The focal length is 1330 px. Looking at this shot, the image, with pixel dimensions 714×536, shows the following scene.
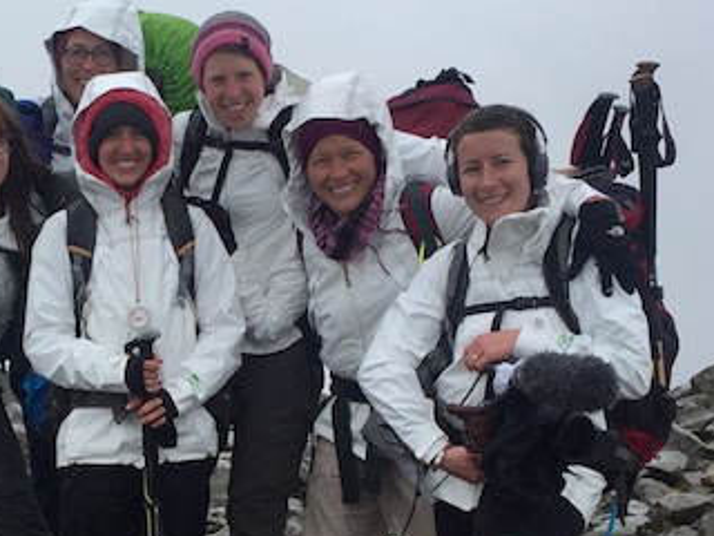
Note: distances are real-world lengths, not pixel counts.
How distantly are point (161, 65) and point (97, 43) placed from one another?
453 mm

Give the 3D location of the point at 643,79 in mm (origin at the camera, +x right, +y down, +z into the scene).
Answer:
(1321, -873, 6591)

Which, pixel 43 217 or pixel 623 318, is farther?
pixel 43 217

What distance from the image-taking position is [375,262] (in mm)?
6435

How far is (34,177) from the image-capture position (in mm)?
6982

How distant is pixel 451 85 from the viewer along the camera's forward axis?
7.21m

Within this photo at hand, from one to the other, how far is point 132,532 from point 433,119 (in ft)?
8.76

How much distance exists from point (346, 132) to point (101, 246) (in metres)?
1.28

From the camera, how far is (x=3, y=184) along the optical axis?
6939 millimetres

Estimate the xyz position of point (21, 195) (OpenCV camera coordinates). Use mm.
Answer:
(-1782, -395, 6964)

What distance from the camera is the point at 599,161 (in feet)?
21.9

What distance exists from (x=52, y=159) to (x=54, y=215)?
2.63 ft

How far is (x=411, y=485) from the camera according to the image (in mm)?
6480

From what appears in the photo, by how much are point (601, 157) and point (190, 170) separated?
1978mm

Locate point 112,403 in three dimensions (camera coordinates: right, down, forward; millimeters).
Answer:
(-1139, 628, 6119)

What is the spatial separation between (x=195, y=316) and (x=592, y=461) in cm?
196

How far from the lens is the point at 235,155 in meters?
6.63

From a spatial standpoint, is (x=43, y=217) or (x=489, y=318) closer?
(x=489, y=318)

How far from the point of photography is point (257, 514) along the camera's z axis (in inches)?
254

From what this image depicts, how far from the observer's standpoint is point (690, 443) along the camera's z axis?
16.0 metres
